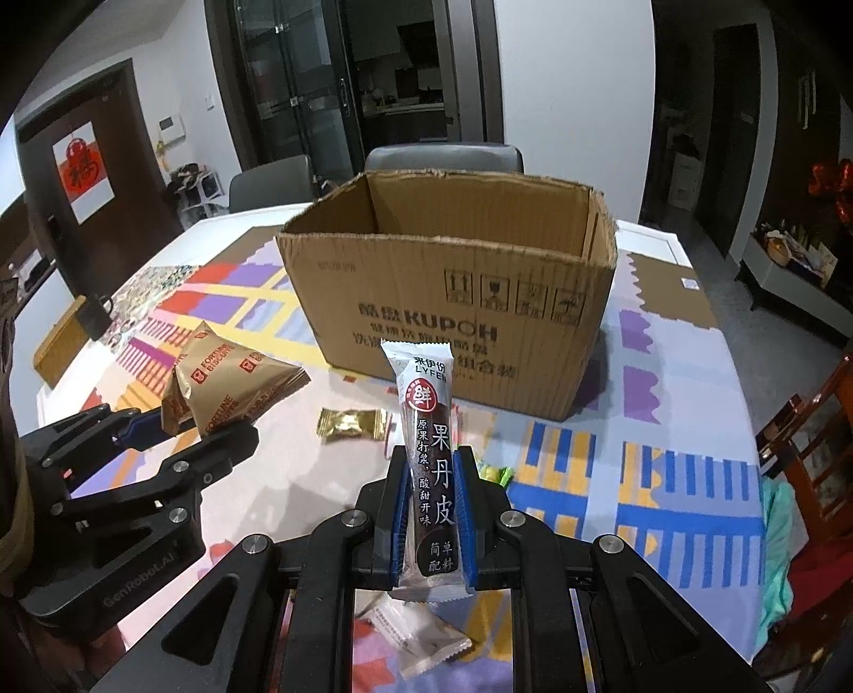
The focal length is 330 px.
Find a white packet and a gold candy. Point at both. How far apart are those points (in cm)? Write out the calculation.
White packet: at (421, 640), depth ≈ 14.0 cm
Gold candy: at (352, 424), depth ≈ 26.7 cm
Difference across the image ≈ 12.4 cm
Depth difference = 26.7 − 14.0 = 12.7 cm
Distance = √(difference across the image² + depth difference²) = √(12.4² + 12.7²) = 17.7 cm
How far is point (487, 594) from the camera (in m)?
0.176
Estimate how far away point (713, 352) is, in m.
0.279
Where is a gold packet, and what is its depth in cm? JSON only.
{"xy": [230, 384], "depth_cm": 12.6}
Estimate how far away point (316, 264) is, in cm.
21.5
